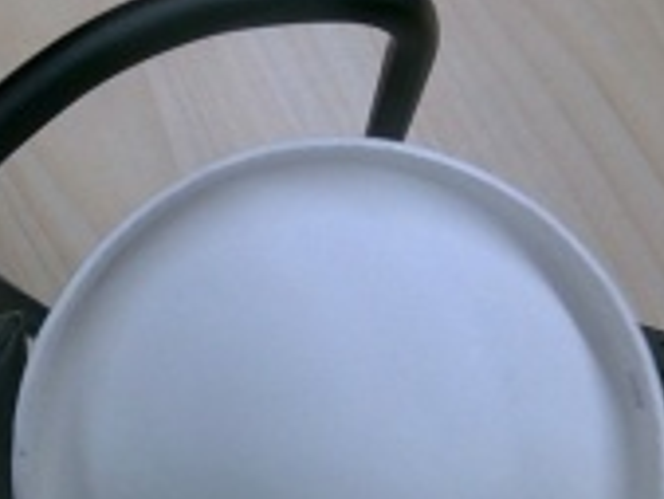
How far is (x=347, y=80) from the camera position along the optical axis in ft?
0.745

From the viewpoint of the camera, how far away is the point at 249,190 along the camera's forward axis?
0.266ft

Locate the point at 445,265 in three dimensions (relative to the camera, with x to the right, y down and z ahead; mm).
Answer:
(10, 2, 82)

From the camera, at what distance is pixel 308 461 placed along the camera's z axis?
0.077 metres

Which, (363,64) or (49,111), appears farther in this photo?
(363,64)

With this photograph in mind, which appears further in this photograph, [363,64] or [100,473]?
[363,64]

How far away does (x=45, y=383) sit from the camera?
0.075 metres

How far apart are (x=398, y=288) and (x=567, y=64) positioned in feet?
0.554

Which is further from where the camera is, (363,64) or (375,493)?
(363,64)

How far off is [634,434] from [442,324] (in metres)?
0.019

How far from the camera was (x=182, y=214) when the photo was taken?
0.080 meters

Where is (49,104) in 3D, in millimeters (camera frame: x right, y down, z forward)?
(-30, -16, 89)

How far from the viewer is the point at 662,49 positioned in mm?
236

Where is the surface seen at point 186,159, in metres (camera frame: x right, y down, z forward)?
(-0.038, -0.023, 0.220)

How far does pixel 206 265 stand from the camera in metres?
0.080

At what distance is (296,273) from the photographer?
80 millimetres

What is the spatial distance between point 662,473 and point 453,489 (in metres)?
0.018

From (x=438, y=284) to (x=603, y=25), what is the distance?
17.6cm

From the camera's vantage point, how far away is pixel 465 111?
22.8cm

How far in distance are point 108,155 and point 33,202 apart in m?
0.023

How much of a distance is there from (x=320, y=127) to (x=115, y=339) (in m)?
0.153
